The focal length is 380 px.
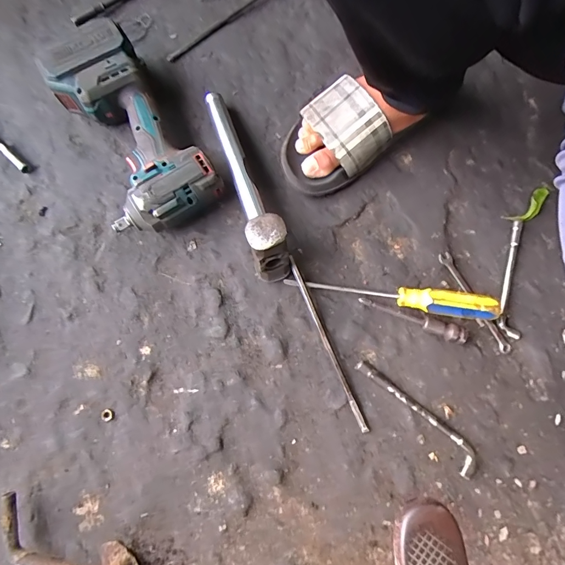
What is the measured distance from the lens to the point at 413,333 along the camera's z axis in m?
0.47

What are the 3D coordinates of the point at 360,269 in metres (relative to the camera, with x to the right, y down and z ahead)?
(0.100, -0.017, 0.485)

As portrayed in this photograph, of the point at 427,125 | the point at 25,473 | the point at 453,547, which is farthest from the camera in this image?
the point at 427,125

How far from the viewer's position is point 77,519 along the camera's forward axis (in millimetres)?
413

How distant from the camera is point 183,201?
1.467 ft

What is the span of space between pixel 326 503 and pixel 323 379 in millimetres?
136

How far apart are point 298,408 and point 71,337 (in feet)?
0.94

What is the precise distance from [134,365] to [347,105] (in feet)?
1.33

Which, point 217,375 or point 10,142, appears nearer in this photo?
point 217,375

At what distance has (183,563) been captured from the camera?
411mm

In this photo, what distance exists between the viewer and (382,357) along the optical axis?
0.46 meters

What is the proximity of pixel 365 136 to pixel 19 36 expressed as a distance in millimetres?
520

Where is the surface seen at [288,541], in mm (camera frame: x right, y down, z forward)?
(6, 288, 420)

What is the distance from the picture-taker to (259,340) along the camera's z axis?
1.520 ft

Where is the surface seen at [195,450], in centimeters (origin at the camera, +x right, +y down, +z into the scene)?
(-10.0, 19.1, 43.0)

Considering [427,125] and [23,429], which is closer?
[23,429]

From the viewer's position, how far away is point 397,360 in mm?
460

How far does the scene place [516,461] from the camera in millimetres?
438

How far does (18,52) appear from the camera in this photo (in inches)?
20.95

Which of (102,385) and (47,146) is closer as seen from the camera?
(102,385)

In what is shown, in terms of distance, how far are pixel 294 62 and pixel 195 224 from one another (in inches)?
11.26

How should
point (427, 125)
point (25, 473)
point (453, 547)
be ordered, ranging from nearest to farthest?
point (453, 547), point (25, 473), point (427, 125)

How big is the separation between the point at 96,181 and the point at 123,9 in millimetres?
265
